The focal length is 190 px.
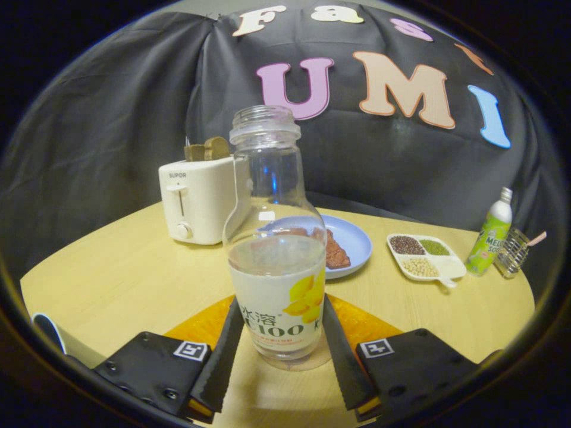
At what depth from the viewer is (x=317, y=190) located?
2.177 ft

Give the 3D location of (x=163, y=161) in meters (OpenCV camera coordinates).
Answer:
(-0.514, -0.262, 0.683)

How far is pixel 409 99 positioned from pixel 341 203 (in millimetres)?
481

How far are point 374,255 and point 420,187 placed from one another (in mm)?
389

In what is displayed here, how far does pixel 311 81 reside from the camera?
49.5cm

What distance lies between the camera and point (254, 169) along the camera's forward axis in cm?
9.0

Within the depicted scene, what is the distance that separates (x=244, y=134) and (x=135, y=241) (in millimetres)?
418

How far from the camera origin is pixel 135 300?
186mm

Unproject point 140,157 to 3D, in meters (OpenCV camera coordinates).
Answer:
(-0.567, -0.264, 0.577)

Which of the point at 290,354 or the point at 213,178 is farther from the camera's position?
the point at 213,178

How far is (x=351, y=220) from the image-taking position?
0.456 metres

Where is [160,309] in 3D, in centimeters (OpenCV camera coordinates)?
(-16.2, 13.9, 18.2)

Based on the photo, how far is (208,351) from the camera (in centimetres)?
6.1

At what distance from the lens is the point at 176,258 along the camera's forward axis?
0.292 metres

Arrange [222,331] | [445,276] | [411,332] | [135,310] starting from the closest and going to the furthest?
1. [411,332]
2. [222,331]
3. [135,310]
4. [445,276]

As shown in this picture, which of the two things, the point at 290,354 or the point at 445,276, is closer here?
the point at 290,354

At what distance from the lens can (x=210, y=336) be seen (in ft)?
0.258

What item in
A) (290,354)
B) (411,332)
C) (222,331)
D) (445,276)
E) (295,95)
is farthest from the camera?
(295,95)

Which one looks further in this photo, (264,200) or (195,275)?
(195,275)

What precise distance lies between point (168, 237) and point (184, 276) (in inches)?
5.77

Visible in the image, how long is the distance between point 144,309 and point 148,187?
0.660 m

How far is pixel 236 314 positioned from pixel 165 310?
0.155 metres

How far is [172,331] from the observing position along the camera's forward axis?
76 mm
